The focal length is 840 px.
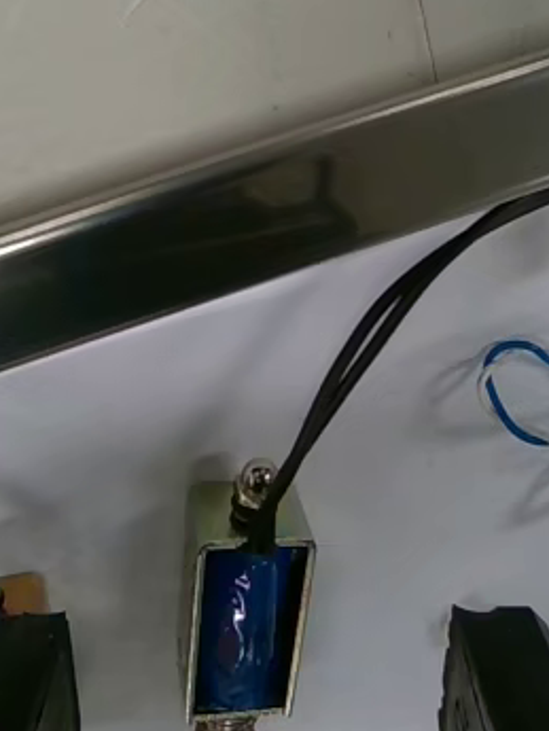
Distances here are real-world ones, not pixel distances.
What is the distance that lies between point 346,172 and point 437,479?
2.55 inches

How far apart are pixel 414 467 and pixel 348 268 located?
3.4cm

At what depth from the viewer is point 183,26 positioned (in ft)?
0.31

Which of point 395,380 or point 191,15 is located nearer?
point 191,15

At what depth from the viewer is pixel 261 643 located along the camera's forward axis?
0.12 metres

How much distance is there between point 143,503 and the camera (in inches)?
4.68

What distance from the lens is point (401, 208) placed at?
7.9 centimetres

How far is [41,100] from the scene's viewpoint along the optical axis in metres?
0.09

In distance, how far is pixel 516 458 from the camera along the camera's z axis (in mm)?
129

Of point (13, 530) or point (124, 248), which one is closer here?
point (124, 248)

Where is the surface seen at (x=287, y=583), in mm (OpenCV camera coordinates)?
(2, 29, 116)

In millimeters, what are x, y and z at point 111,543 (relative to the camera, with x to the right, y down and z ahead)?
(-23, 24, 121)

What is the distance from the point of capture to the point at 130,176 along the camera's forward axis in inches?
3.96

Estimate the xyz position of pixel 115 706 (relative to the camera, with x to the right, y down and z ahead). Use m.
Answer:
(-0.024, 0.051, 0.134)

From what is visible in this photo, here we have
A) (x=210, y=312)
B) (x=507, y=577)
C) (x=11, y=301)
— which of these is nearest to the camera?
(x=11, y=301)

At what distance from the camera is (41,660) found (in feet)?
0.33

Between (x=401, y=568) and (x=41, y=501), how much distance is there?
5.6 cm

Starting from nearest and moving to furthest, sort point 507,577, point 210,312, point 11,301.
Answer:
point 11,301, point 210,312, point 507,577

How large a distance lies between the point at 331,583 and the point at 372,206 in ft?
0.24

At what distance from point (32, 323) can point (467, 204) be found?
0.140 feet

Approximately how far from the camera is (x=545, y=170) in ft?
0.26

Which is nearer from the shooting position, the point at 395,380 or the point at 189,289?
the point at 189,289
